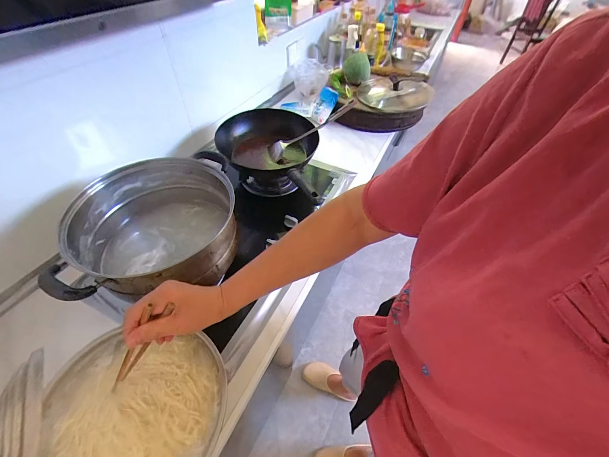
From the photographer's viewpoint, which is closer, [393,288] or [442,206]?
[442,206]

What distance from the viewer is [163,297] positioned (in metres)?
0.348

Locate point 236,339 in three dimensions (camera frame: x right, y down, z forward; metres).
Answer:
(-0.147, 0.240, 0.597)

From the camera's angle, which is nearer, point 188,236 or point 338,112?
point 188,236

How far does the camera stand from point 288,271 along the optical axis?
0.395 meters

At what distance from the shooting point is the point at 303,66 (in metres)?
1.135

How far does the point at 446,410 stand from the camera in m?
0.227

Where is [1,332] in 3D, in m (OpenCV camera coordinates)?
(-0.671, 0.230, 0.612)

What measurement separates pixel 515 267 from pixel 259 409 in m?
1.181

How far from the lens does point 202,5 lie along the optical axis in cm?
78.5

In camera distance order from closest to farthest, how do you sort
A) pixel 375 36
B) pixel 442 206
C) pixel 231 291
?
pixel 442 206 < pixel 231 291 < pixel 375 36

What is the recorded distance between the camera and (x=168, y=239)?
0.655m

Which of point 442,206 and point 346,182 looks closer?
point 442,206

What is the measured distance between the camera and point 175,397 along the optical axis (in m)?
0.448

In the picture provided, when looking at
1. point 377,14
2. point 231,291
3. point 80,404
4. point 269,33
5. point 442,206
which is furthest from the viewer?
point 377,14

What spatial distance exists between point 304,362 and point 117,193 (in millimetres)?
1002

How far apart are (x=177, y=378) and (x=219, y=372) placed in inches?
2.65

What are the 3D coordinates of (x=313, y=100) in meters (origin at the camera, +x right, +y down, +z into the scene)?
(0.037, -0.520, 1.121)

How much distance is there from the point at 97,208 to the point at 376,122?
931mm

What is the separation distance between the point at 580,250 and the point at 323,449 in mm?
1199

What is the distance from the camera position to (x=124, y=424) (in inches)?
16.47

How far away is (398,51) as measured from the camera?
147.1cm

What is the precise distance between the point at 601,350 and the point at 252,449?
120.5 centimetres
